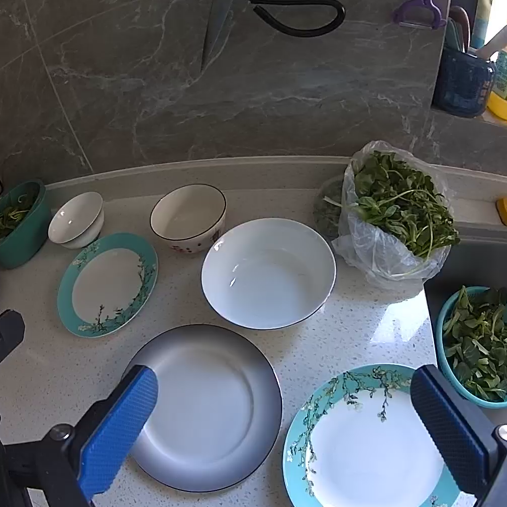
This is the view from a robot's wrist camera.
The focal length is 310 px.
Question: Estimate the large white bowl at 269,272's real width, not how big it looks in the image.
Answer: Approximately 158 mm.

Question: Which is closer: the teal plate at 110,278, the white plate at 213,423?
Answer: The white plate is in front.

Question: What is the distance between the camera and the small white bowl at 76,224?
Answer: About 467 mm.

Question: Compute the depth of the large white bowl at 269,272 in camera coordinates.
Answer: Roughly 418 mm from the viewpoint.

